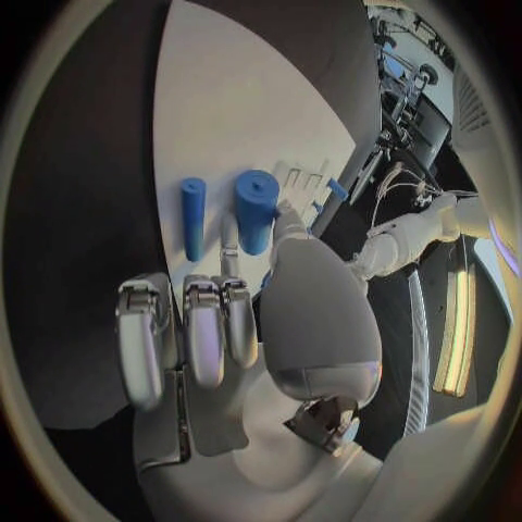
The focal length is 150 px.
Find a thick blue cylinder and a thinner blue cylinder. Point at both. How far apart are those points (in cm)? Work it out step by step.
Thick blue cylinder: at (256, 206), depth ≈ 10.2 cm
Thinner blue cylinder: at (193, 218), depth ≈ 8.1 cm
Gap across the image ≈ 3.9 cm
Depth gap = 10.2 − 8.1 = 2.1 cm
Distance = √(gap across the image² + depth gap²) = √(3.9² + 2.1²) = 4.4 cm
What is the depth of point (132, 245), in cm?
7.9
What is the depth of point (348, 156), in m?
0.263
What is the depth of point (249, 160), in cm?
10.4
